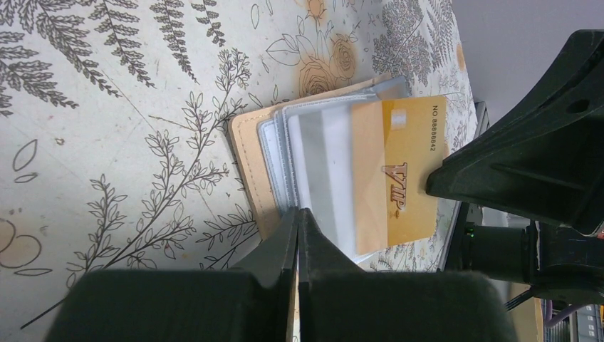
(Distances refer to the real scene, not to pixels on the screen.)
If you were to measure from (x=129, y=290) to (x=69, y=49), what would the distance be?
3.63 inches

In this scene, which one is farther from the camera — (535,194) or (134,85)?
(535,194)

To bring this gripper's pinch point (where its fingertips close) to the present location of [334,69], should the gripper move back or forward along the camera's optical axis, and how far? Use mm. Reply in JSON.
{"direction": "forward", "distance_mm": 47}

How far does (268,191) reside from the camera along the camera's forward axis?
0.139 m

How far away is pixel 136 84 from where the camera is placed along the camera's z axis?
10.4cm

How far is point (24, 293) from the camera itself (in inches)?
3.15

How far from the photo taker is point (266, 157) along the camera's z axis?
13.7 cm

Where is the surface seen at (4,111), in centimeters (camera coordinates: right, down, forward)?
(-7.8, -1.6, 7.9)

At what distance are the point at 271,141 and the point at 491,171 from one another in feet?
0.406

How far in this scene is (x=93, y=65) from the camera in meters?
0.094

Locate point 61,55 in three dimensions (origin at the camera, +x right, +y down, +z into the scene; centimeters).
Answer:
(-7.1, -3.5, 8.9)

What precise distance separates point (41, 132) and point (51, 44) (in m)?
0.026

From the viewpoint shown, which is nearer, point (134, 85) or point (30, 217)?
point (30, 217)

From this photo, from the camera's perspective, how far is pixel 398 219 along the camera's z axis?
182 millimetres

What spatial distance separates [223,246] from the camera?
127 millimetres

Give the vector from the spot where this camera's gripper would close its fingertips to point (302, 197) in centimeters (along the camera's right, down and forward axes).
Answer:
(0.2, -0.8, 0.1)

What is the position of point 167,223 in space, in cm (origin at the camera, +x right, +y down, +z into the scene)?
(-4.9, 1.8, 11.0)

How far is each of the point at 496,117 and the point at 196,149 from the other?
625 mm

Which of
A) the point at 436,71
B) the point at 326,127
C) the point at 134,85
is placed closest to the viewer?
the point at 134,85

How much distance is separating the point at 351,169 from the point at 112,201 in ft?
0.352

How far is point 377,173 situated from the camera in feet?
0.551

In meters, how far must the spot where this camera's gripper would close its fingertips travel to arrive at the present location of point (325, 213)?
0.018

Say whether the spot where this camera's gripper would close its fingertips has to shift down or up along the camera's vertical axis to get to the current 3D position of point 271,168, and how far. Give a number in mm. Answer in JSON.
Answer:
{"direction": "up", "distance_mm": 21}

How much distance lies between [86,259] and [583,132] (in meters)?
0.228

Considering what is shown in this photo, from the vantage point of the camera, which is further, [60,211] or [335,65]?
[335,65]

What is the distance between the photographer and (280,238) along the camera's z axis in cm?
10.1

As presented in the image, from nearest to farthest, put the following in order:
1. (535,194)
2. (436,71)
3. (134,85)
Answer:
1. (134,85)
2. (535,194)
3. (436,71)
